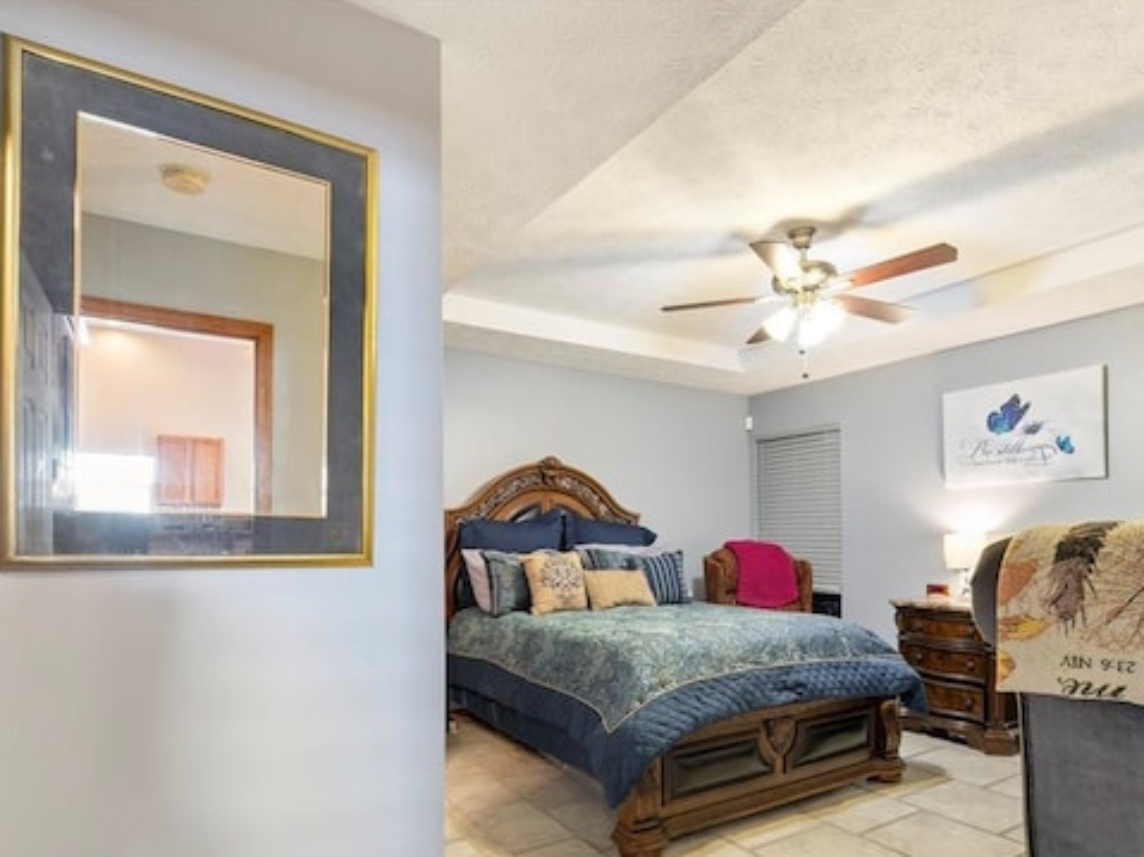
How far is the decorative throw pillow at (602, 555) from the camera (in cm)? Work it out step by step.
Opposite edges: (579, 556), (636, 556)
Actual size ≈ 36.4 cm
Apparent size = 636 - 579 = 57 px
Focal length ≈ 700 px
Distance from the camera = focal length · actual size / apparent size = 700 · 36.4 / 57 = 447.0 cm
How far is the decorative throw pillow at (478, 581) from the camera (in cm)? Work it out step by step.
Opposite edges: (475, 549), (482, 611)
Actual size ≈ 37.8 cm
Apparent size = √((482 - 475)² + (611 - 549)²) = 62 px
Distance from the camera = focal length · actual size / apparent size = 700 · 37.8 / 62 = 426.8 cm
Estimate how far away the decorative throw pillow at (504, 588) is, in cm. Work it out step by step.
Opposite edges: (499, 552), (504, 614)
Actual size ≈ 36.7 cm
Apparent size = √((504 - 499)² + (614 - 552)²) = 62 px
Distance from the camera = focal length · actual size / apparent size = 700 · 36.7 / 62 = 414.4 cm
